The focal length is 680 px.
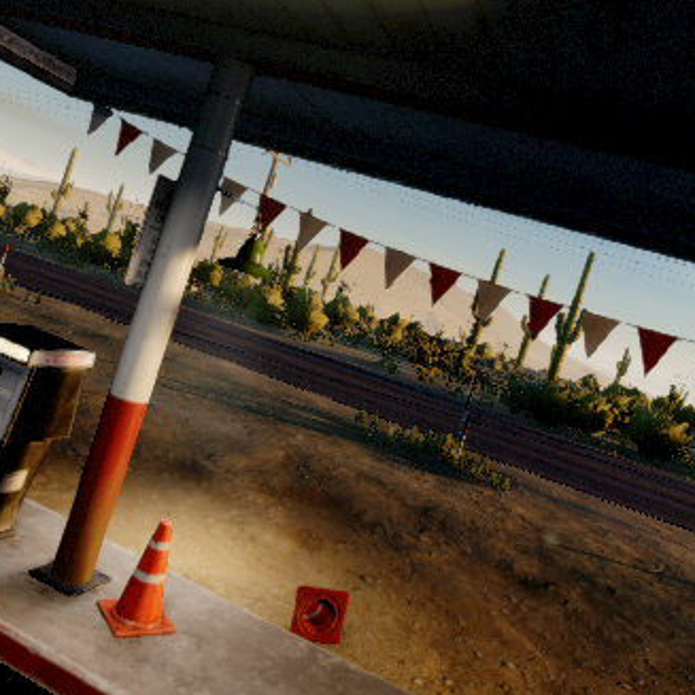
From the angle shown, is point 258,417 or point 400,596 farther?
point 258,417

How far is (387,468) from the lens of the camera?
1134 cm

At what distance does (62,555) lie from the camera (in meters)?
4.98

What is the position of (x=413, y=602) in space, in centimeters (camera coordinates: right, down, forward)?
(67, 251, 686)

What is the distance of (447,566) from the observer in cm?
799

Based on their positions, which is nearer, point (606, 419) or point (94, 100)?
point (94, 100)

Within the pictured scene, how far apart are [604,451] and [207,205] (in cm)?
2040

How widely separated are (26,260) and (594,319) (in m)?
25.6

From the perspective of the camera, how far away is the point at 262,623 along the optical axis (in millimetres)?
5312

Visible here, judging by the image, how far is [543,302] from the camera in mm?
6172

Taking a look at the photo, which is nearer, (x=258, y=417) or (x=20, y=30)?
(x=20, y=30)

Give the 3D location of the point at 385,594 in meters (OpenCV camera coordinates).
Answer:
(0.39, 2.41, 6.85)

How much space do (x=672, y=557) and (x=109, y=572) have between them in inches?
356

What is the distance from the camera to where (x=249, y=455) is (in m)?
9.81

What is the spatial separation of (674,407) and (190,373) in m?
50.5

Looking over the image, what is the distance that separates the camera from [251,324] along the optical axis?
29.1 m

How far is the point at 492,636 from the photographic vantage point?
6654 mm

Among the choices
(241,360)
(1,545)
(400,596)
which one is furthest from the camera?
(241,360)

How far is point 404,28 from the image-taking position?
148 inches

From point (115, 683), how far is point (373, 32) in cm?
411

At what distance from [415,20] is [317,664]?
14.1 feet

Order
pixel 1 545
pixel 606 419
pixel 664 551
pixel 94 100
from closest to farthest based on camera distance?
pixel 1 545 → pixel 94 100 → pixel 664 551 → pixel 606 419

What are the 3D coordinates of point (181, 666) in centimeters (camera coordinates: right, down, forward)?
(-104, 201, 450)
